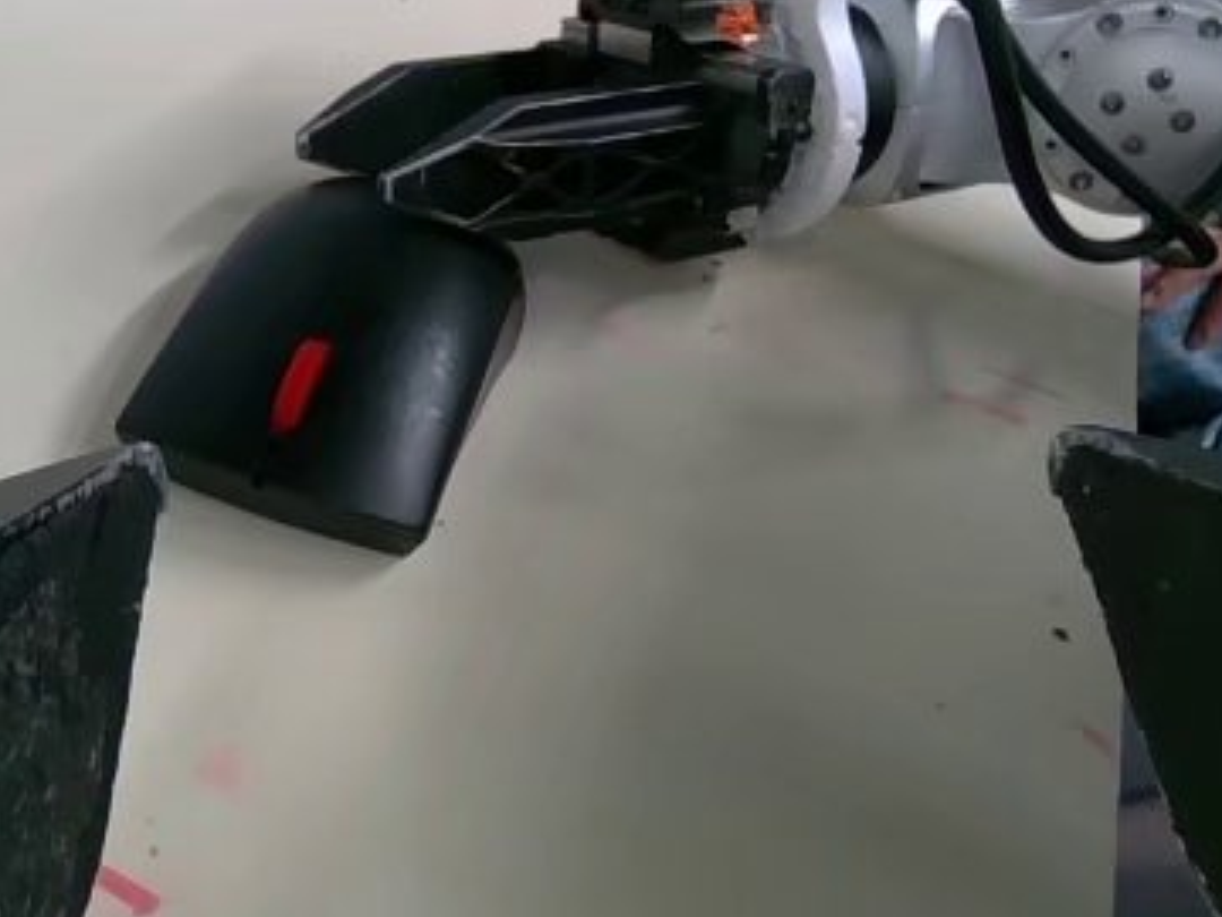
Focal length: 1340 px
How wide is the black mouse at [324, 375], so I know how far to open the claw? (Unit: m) around 0.059 m
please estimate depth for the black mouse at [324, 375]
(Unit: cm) around 24.0 cm
